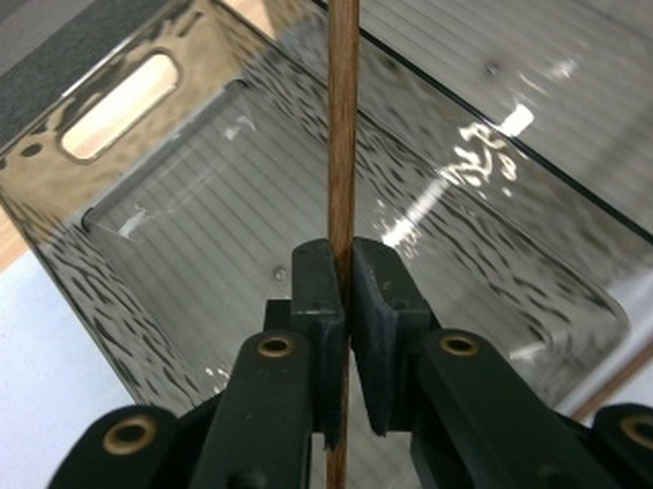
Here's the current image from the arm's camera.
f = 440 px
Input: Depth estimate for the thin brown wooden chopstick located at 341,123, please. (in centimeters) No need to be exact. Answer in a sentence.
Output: The camera is separated from the thin brown wooden chopstick located at 341,123 by 8 cm.
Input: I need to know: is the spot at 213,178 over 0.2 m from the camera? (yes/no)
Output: Yes.
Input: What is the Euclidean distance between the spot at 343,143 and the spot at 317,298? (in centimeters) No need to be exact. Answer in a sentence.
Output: The Euclidean distance from the spot at 343,143 to the spot at 317,298 measures 3 cm.
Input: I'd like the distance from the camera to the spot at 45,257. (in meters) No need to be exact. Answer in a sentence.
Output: The spot at 45,257 appears at a camera distance of 0.20 m.
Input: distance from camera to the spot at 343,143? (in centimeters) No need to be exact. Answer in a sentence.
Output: The spot at 343,143 is at a depth of 9 cm.
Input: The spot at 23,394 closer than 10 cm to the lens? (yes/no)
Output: No.
